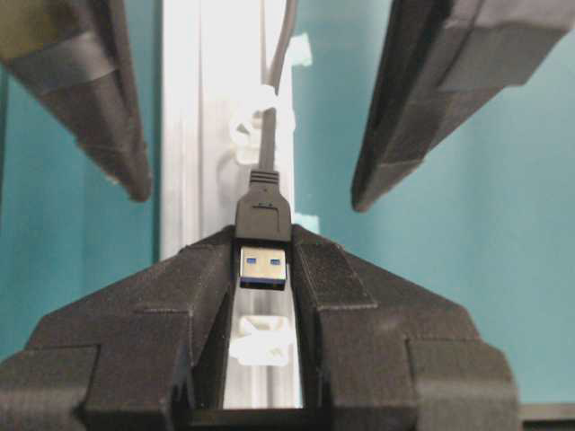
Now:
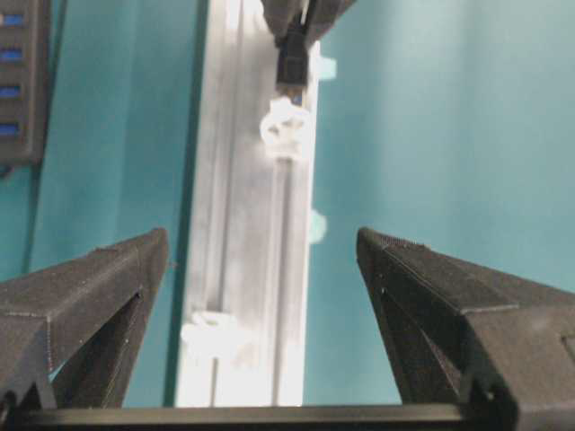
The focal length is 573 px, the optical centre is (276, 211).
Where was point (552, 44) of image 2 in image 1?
[570, 163]
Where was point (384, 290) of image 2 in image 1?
on the gripper
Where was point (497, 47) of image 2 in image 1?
[503, 174]
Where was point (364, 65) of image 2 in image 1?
[348, 213]
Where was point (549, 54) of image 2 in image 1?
[566, 176]
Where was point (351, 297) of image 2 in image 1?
out of view
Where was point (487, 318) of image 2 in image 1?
on the gripper
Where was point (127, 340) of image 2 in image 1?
on the gripper
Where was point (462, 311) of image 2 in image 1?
on the gripper
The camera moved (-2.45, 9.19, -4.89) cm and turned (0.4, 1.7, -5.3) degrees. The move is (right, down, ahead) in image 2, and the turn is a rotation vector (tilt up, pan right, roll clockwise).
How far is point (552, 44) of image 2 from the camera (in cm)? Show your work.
Match in image 1: (570, 163)
Lens distortion: small
Without the rotation = (570, 163) rotated by (-0.4, -1.7, 5.3) degrees = (552, 194)
Shift in y = 194 - 44 = 150 px
Pixels from centre = 194 - 211 = -17 px
Depth = (focal length × move down - pixels from centre × move ahead) / shift = (573 × 9.19 - (-17) × (-4.89)) / 150 = (5265.87 - 83.13) / 150 = 5182.74 / 150 = 34.6 cm
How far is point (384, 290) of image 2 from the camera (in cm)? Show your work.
Match in image 1: it moves with the camera, so can't triangulate
Estimated depth ≈ 13.5 cm
